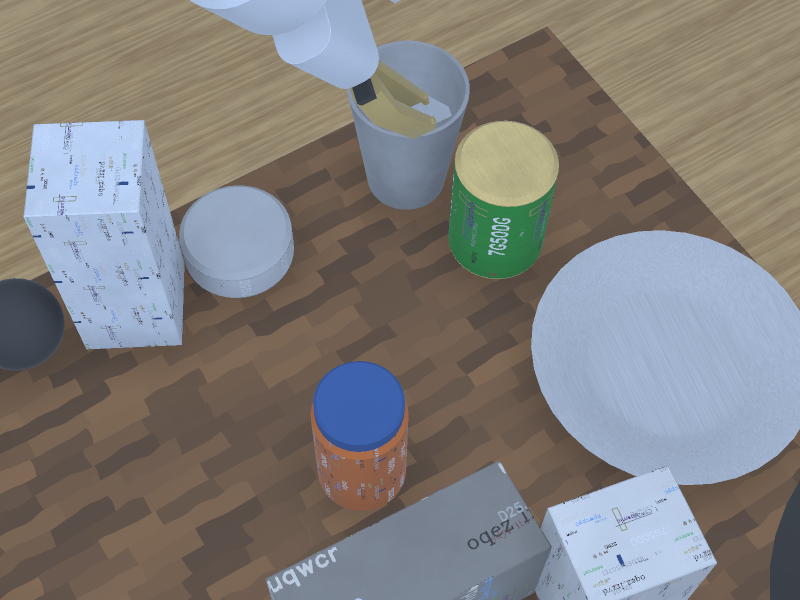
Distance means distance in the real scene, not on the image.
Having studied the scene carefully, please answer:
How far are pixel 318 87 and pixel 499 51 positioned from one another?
2.679 feet

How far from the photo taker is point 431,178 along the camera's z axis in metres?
0.93

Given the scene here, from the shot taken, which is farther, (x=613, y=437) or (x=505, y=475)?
(x=613, y=437)

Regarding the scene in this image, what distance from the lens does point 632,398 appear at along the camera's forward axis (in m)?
0.89

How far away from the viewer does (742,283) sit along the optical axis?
92.4cm

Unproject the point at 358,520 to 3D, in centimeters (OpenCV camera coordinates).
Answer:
(-2.9, 15.3, 84.7)

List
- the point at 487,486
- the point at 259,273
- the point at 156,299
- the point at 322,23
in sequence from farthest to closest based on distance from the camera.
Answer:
the point at 259,273, the point at 156,299, the point at 487,486, the point at 322,23

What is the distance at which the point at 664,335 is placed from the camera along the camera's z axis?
91.5 centimetres

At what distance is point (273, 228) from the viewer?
0.92 meters

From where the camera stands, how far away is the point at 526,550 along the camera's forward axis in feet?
2.40

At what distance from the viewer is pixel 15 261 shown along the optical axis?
1.68 m

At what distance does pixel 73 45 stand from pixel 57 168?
117.9 cm

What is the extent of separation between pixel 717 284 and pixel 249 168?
96.7 cm

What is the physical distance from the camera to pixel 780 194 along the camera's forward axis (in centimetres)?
175.0

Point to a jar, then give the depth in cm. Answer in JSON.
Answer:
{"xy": [360, 435], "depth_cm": 74.7}

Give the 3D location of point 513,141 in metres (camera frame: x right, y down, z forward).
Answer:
(0.081, -0.113, 0.870)

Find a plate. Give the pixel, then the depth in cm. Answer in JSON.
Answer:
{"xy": [670, 356], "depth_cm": 90.7}

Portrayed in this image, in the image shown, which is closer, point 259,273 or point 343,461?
point 343,461

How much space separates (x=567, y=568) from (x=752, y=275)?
1.044 ft
